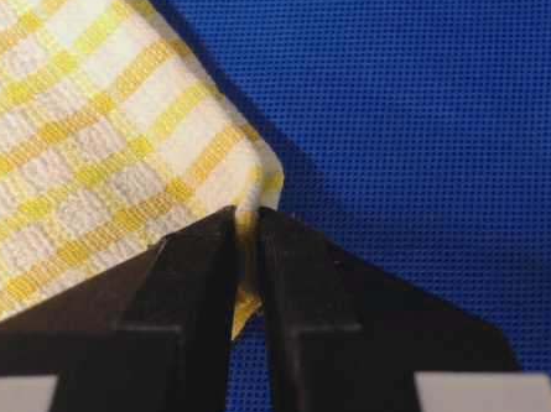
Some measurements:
In this image, the depth of point <427, 219> is roughly 17.6 centimeters.
Between point <516, 1> and point <202, 307>, the one that lies farther from the camera is point <516, 1>.
Relative to the camera, point <136, 332> sits at a depth of 8.7 centimeters.
The z-distance from the camera to point <389, 197> is 17.6 centimeters.
The distance of point <389, 197> from point <202, 307> is about 8.7 centimeters.
